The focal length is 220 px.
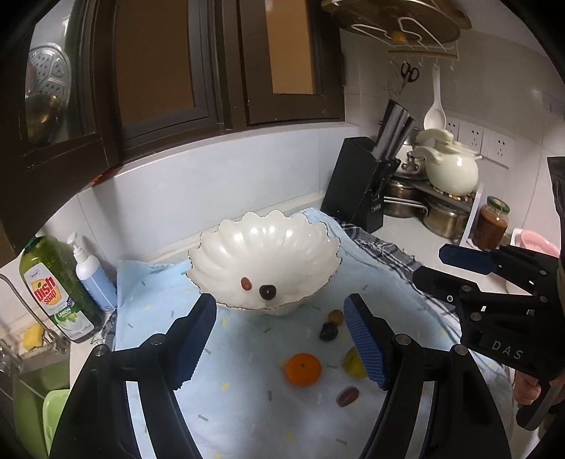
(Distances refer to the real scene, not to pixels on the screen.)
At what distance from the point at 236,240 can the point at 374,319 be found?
1.350 ft

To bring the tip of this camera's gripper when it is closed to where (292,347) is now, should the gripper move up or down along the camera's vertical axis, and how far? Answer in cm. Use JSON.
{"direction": "down", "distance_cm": 12.2}

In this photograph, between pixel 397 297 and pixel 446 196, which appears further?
pixel 446 196

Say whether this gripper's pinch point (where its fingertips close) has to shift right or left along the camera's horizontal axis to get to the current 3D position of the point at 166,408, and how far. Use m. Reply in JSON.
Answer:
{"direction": "left", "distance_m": 0.032}

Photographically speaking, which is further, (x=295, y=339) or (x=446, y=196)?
(x=446, y=196)

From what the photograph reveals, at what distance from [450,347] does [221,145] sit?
55.8cm

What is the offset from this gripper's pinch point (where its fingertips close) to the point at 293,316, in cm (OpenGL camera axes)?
(2.3, -8.8, -20.4)

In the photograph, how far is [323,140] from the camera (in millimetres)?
541

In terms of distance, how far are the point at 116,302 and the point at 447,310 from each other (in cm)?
64.9

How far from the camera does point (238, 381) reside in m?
0.247

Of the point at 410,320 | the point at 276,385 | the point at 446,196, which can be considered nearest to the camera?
the point at 276,385

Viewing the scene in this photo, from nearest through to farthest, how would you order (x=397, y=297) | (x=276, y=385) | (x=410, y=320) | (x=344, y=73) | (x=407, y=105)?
(x=276, y=385) → (x=410, y=320) → (x=397, y=297) → (x=407, y=105) → (x=344, y=73)

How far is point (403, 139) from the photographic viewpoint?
37.5cm

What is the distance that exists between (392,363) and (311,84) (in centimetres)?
68.3

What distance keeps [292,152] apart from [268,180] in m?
0.093

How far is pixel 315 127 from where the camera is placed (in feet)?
1.693

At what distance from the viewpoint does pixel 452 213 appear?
0.424m

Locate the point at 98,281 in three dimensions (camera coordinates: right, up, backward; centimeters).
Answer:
(-34.4, -8.0, -29.9)

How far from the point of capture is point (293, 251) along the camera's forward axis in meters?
0.458

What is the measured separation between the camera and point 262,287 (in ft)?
1.170

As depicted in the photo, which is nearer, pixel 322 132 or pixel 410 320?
pixel 410 320

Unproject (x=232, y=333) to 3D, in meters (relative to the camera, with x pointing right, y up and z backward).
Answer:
(-0.074, -0.147, -0.312)

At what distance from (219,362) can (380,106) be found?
2.608 ft

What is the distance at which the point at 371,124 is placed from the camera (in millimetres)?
588

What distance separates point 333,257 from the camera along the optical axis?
1.217ft

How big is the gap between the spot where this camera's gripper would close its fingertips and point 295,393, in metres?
0.192

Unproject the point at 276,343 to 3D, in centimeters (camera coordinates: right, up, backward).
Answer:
(-0.5, -15.4, -29.7)
